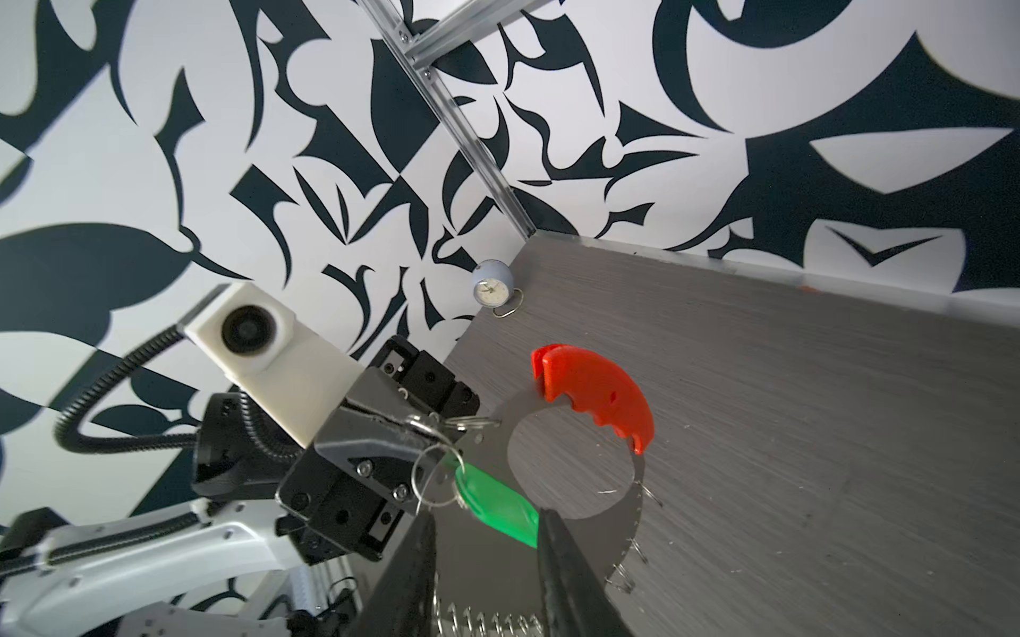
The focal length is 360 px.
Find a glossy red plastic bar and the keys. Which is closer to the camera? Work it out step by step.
Glossy red plastic bar: pixel (593, 394), depth ≈ 16.3 cm
Keys: pixel (500, 505), depth ≈ 11.8 cm
Compare the depths: 11.8 < 16.3
Closer to the camera: keys
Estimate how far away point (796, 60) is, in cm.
31.4
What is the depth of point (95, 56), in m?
0.439
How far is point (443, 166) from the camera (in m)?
0.733
